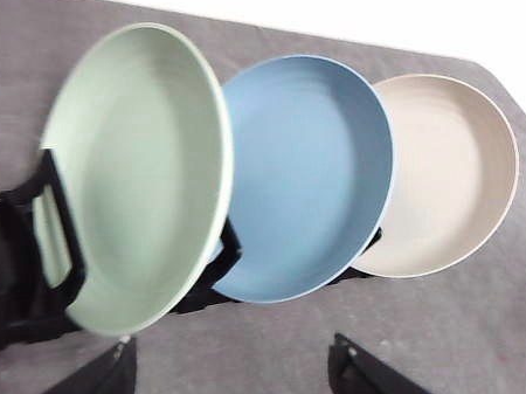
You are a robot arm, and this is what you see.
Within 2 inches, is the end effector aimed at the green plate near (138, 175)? nope
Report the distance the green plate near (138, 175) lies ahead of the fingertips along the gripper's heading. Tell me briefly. About 10.0 inches along the axis.
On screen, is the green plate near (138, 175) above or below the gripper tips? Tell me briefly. In the photo, the green plate near (138, 175) is above the gripper tips.
